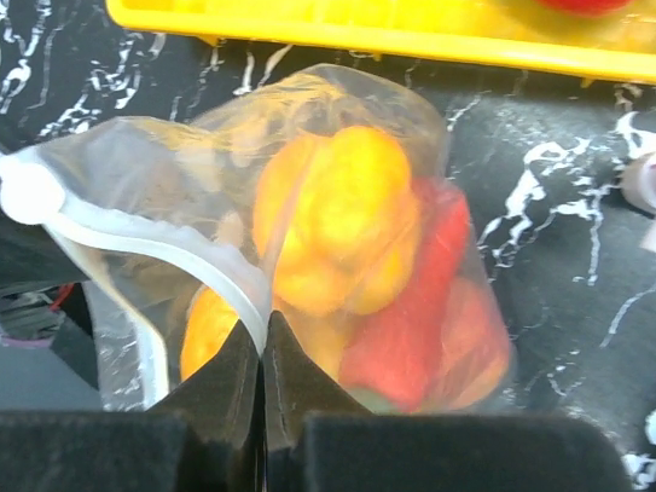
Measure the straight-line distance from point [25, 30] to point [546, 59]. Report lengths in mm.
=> 428 millimeters
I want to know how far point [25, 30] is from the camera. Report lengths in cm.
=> 44.4 centimeters
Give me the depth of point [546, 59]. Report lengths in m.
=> 0.279 meters
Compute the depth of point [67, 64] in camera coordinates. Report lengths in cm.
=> 43.5 centimeters
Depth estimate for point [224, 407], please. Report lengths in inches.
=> 3.1 inches
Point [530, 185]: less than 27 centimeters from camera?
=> No
